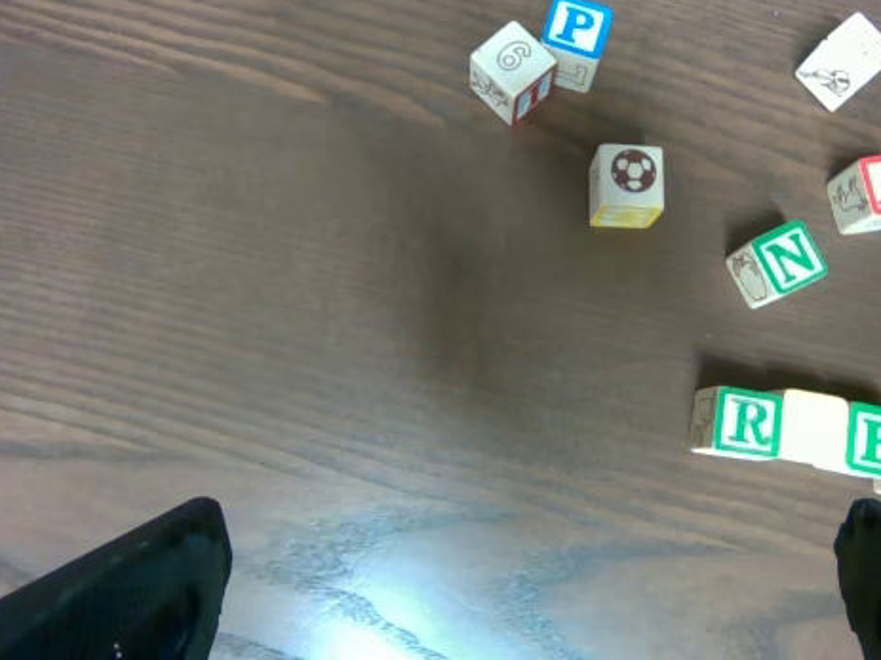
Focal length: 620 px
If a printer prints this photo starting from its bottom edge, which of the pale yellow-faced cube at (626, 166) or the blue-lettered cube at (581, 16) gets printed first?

the pale yellow-faced cube

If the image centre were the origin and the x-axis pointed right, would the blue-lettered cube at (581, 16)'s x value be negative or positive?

positive

